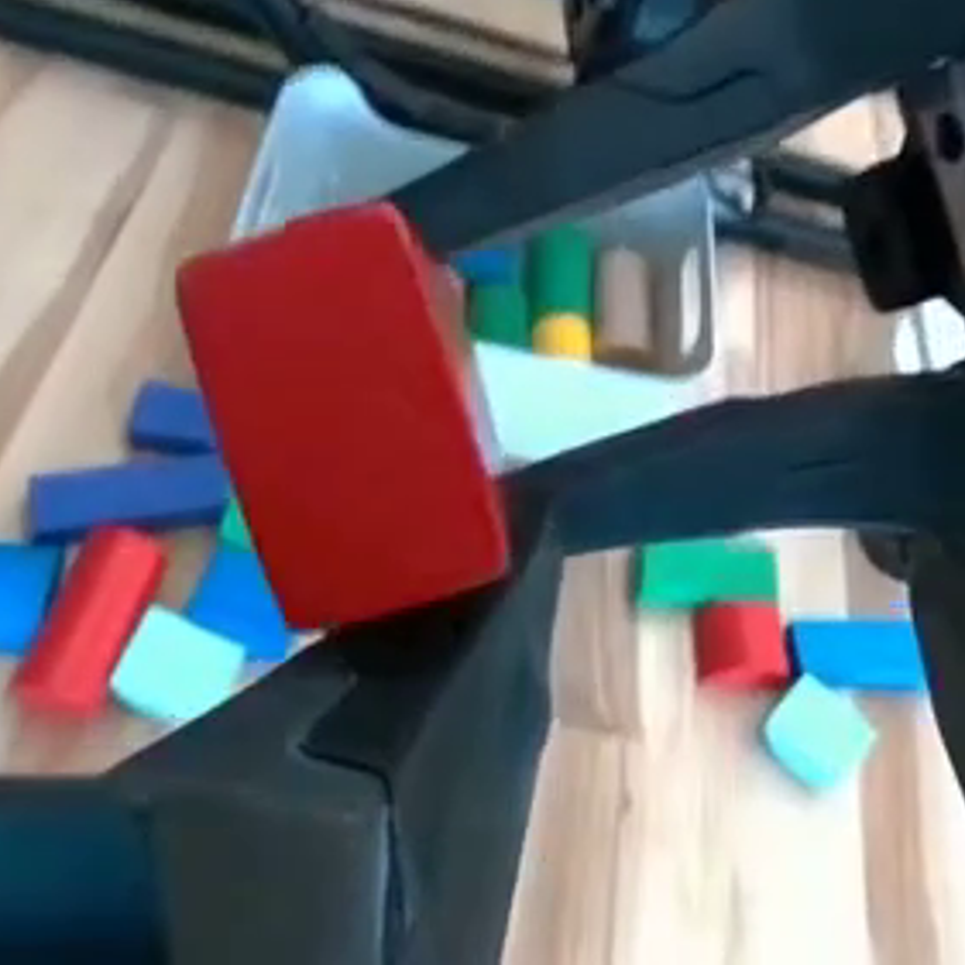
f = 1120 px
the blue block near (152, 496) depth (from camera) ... 16.1 inches
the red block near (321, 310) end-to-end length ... 1.0 inches
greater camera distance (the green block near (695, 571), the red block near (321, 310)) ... the green block
